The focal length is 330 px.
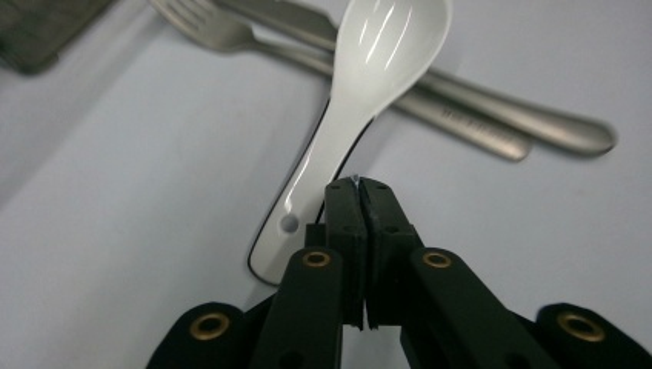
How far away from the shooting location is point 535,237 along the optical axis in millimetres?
122

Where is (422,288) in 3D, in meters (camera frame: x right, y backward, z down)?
(0.018, -0.063, 0.020)

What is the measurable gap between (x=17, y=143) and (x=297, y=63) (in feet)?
0.399

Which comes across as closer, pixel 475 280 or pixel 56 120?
pixel 475 280

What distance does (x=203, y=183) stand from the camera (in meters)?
0.129

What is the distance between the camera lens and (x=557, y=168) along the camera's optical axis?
134 mm

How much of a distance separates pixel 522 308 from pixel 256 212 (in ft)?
0.320

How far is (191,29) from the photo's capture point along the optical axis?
0.163 meters

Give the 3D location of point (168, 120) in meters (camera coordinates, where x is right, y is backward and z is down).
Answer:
(-0.068, -0.142, -0.027)

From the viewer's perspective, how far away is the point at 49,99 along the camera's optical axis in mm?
146

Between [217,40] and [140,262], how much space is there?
10.7cm

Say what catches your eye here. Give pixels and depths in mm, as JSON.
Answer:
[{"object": "spoon", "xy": [362, 100], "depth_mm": 136}]

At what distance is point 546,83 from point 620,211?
0.212ft

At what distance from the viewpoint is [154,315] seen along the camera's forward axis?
0.355 ft

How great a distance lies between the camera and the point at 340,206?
89 mm

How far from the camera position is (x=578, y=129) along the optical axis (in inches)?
5.38

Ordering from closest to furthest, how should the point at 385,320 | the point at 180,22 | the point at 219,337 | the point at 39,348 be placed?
the point at 219,337
the point at 385,320
the point at 39,348
the point at 180,22

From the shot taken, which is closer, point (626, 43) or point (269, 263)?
point (269, 263)
